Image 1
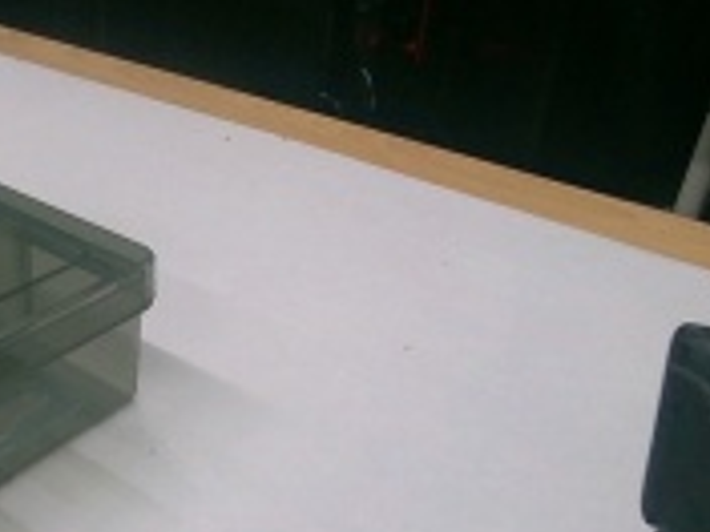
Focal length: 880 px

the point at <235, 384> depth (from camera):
26.3 cm
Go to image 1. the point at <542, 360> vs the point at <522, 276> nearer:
The point at <542, 360>
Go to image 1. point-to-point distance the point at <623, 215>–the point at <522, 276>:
12.3 cm
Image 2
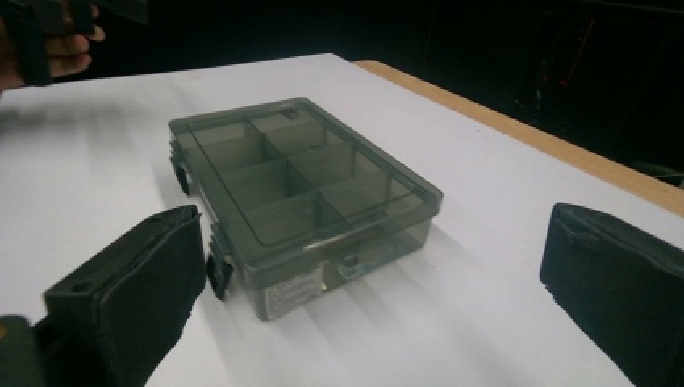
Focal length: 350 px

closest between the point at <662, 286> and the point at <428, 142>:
The point at <662, 286>
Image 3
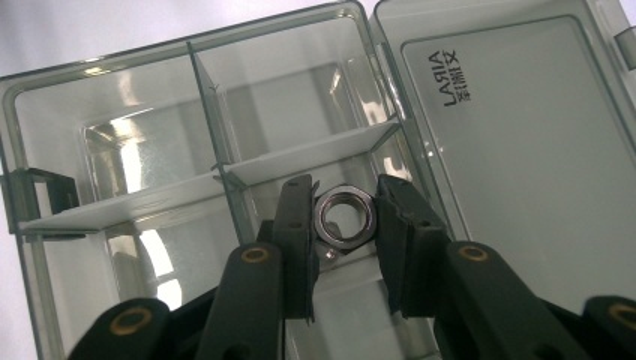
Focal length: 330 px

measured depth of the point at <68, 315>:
13.7 cm
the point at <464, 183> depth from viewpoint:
15.6 cm
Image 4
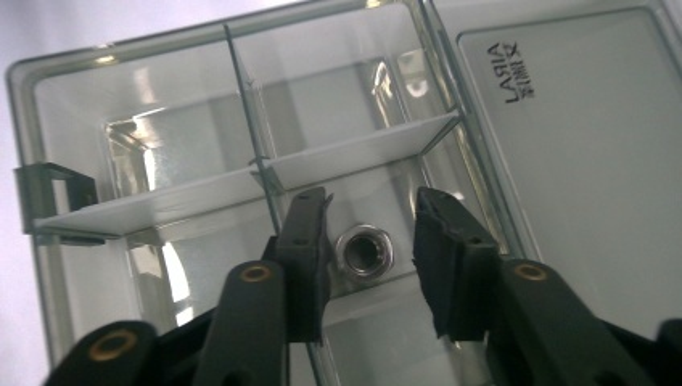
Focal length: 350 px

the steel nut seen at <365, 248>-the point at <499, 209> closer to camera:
The point at <499, 209>
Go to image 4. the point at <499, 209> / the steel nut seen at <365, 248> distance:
5.3 cm
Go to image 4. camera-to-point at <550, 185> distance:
15.0 cm
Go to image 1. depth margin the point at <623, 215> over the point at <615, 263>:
8.0 cm
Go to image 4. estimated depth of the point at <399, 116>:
15.3 cm
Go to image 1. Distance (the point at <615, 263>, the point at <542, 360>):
9.1 cm
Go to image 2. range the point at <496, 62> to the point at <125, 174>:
151.9 cm
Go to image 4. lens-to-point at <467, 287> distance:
6.8 cm
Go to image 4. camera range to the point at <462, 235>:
7.0 cm
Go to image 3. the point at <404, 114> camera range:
11.8 cm
